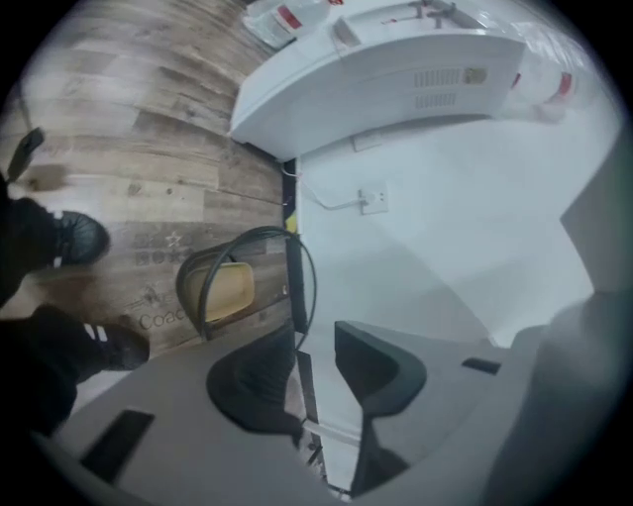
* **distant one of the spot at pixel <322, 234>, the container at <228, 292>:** The spot at pixel <322, 234>.
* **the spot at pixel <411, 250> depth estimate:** 39.5cm.
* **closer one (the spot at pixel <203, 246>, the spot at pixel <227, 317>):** The spot at pixel <203, 246>.
